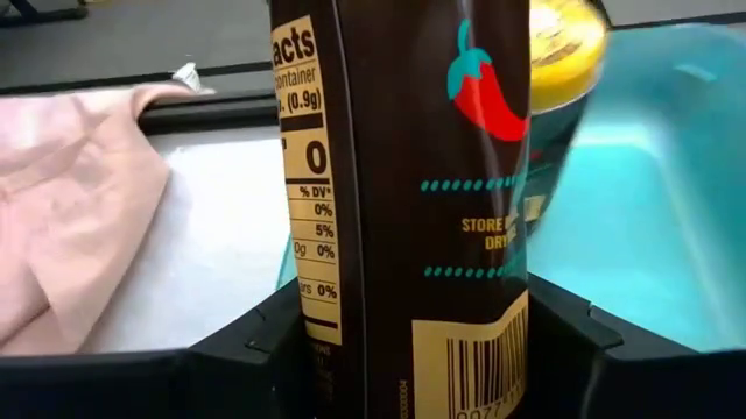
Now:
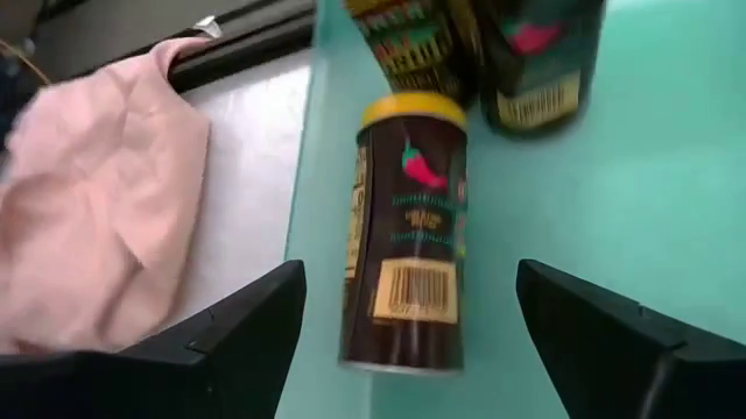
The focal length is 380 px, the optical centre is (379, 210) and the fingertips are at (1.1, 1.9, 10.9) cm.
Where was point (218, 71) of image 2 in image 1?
[192, 126]
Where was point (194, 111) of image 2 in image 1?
[158, 158]
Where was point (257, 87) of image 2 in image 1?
[228, 149]
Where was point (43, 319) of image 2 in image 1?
out of view
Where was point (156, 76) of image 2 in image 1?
[128, 116]
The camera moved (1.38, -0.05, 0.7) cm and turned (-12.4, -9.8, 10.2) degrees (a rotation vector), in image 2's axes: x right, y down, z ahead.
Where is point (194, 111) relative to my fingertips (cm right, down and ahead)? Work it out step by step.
Match in image 1: (158, 158)
Lens distortion: small
Without the rotation = (158, 158) rotated by (12.4, 9.8, -10.2) degrees = (218, 112)
Shift in x = 218 − 194 = 24 px
Pixels from centre = 218 − 379 = -161 px
Depth = (focal length × move right − pixels from centre × move ahead) ÷ shift = (380 × 1.38 − (-161) × 0.7) ÷ 24 = (524.4 − (-112.7)) ÷ 24 = 637.1 ÷ 24 = 26.5 cm
Right of the camera ≈ -13.1 cm
Down from the camera ≈ -7.0 cm
Offset = (right, down, depth) − fingertips = (-13.1, -7.0, 26.5) − (1.1, 1.9, 10.9) = (-14.2, -8.9, 15.6) cm
Is that point where the fingertips would close? no
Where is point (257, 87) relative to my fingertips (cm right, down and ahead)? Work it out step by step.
Match in image 1: (228, 149)
Lens distortion: small
Without the rotation = (228, 149) rotated by (12.4, 9.8, -10.2) degrees = (278, 89)
Shift in x = 278 − 257 = 21 px
Pixels from centre = 278 − 379 = -101 px
Depth = (focal length × move right − pixels from centre × move ahead) ÷ shift = (380 × 1.38 − (-101) × 0.7) ÷ 21 = (524.4 − (-70.7)) ÷ 21 = 595.1 ÷ 21 = 28.3 cm
Right of the camera = (x − centre x) × depth ÷ focal length = (257 − 379) × 28.3 ÷ 380 = -9.1 cm
Down from the camera = (y − centre y) × depth ÷ focal length = (87 − 210) × 28.3 ÷ 380 = -9.2 cm
Offset = (right, down, depth) − fingertips = (-9.1, -9.2, 28.3) − (1.1, 1.9, 10.9) = (-10.2, -11.1, 17.4) cm
Is that point where the fingertips would close? no
